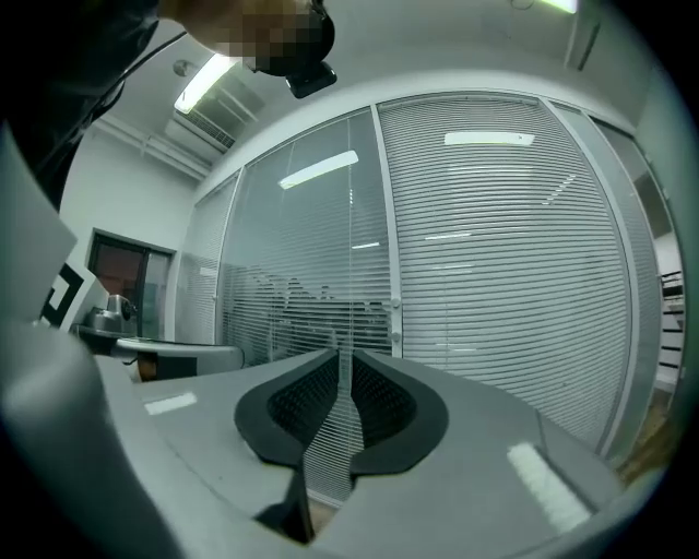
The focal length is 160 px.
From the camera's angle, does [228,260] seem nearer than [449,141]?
No

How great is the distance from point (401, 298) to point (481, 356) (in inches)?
12.33

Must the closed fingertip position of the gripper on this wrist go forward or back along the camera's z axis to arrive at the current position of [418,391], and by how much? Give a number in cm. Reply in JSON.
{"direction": "back", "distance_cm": 4.9}

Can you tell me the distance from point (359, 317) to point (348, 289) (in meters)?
0.11

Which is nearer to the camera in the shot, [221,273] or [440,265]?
[440,265]

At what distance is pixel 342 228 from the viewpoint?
0.66 meters

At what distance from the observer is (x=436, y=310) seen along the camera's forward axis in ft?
1.55

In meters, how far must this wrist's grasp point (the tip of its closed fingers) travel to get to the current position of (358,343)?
0.49

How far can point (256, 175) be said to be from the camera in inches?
40.08

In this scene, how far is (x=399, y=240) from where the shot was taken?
1.814 ft

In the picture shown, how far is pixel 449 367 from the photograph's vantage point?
428 mm

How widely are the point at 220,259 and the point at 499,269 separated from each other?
4.852 ft

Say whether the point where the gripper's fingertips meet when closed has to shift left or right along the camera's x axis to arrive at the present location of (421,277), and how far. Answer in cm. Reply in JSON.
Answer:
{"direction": "right", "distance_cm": 23.4}

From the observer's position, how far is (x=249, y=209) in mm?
955

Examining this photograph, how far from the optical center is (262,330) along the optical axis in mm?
741

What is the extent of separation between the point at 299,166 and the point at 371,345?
997 mm

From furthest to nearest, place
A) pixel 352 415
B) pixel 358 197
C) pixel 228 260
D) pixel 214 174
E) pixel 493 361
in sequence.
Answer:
pixel 214 174, pixel 228 260, pixel 358 197, pixel 352 415, pixel 493 361

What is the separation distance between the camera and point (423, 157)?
558mm

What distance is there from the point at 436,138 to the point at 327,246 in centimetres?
68.1

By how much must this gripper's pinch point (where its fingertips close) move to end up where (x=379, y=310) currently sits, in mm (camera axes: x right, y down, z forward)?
(106, 65, 443)

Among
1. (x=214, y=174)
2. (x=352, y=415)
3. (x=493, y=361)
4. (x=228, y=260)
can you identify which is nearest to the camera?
(x=493, y=361)

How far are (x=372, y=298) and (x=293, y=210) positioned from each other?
0.60 metres

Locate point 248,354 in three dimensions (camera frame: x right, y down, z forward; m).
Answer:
(-0.552, 0.424, 0.761)

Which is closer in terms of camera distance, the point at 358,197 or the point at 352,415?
the point at 352,415

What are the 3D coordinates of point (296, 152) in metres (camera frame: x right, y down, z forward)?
(-0.343, -0.789, 0.879)

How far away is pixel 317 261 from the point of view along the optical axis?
2.229 ft

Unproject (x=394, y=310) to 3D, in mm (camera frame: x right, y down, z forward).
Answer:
(142, 111, 511)
